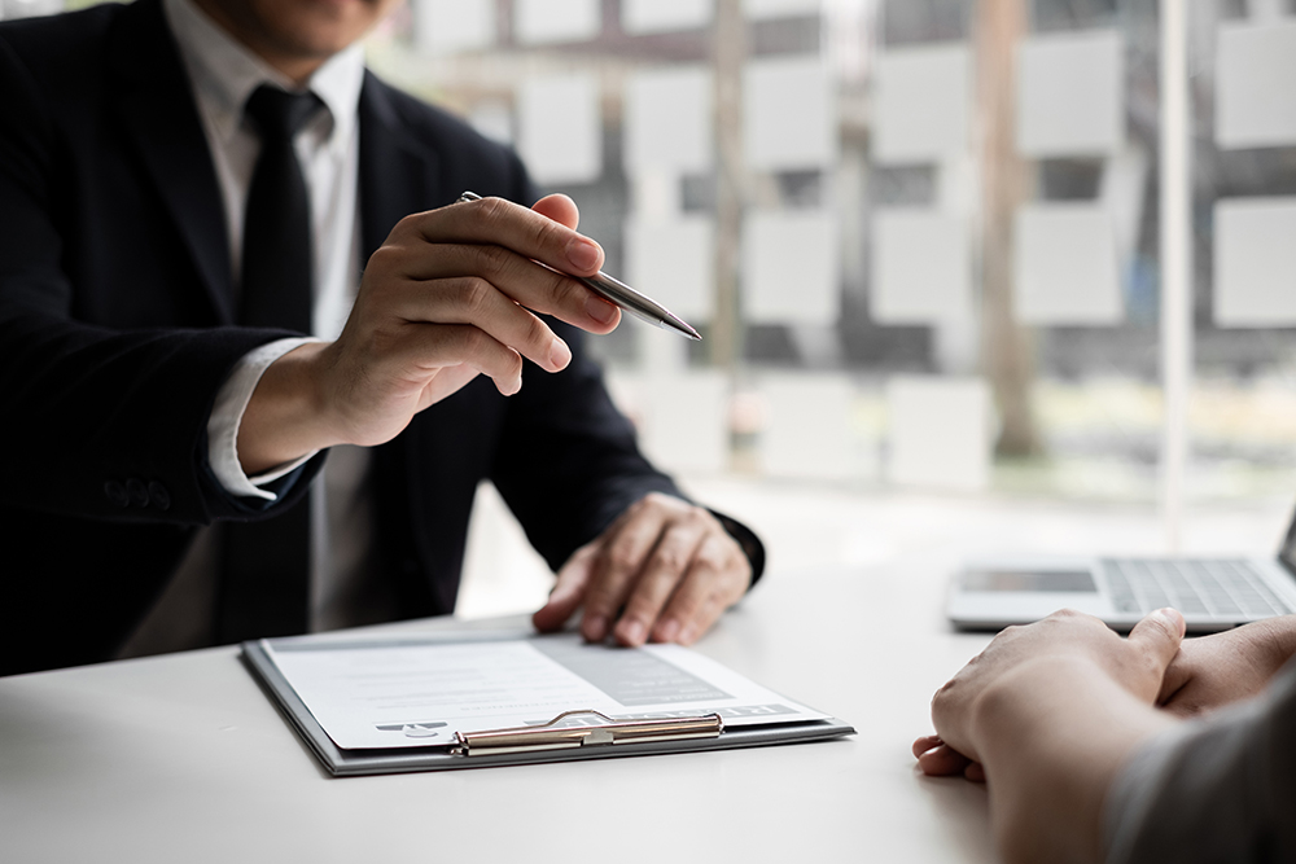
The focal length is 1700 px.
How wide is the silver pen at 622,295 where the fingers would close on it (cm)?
Around 1.0 centimeters

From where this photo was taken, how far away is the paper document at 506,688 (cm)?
Around 81.1 centimeters

